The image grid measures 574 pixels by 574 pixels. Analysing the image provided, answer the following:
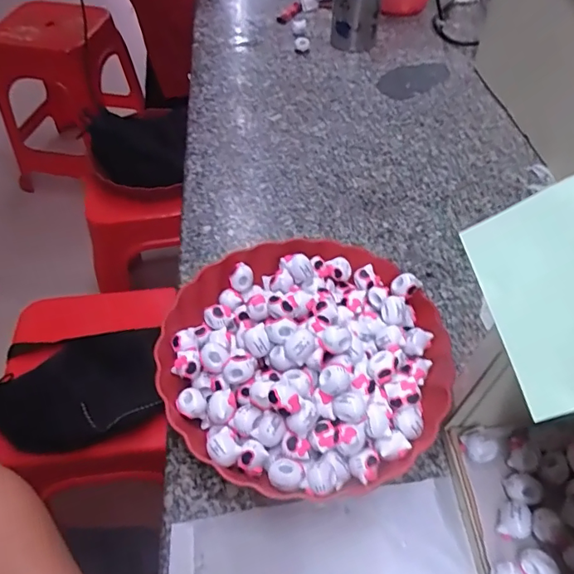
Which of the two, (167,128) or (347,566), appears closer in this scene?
(347,566)

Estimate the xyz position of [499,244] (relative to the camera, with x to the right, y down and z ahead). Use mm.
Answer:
(104, -21, 237)

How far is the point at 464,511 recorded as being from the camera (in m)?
0.378

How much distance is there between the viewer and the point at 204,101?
30.36 inches

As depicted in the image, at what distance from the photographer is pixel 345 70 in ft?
2.840

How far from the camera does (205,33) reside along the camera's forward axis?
0.958 meters

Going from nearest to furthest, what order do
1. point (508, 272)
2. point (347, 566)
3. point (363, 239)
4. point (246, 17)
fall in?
1. point (508, 272)
2. point (347, 566)
3. point (363, 239)
4. point (246, 17)

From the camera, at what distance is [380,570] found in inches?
13.84

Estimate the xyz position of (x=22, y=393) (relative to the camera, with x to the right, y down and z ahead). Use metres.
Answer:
(-0.384, 0.155, 0.707)

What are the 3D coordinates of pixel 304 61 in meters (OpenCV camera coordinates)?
(0.033, -0.413, 0.892)

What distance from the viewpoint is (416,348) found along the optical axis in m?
0.436

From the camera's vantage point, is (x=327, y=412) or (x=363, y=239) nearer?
(x=327, y=412)

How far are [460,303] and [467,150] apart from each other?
30.0 centimetres

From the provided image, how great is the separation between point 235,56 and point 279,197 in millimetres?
430

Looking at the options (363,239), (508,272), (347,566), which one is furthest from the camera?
(363,239)

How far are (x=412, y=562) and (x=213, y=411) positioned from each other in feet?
0.600

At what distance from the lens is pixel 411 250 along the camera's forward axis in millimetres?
567

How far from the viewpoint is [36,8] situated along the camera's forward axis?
5.883ft

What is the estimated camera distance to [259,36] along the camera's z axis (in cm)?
97.0

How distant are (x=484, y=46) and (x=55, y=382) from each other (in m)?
0.935

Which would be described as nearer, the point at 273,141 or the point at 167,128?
the point at 273,141

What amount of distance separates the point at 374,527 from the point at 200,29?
0.947m

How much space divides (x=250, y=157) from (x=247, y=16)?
0.584 meters
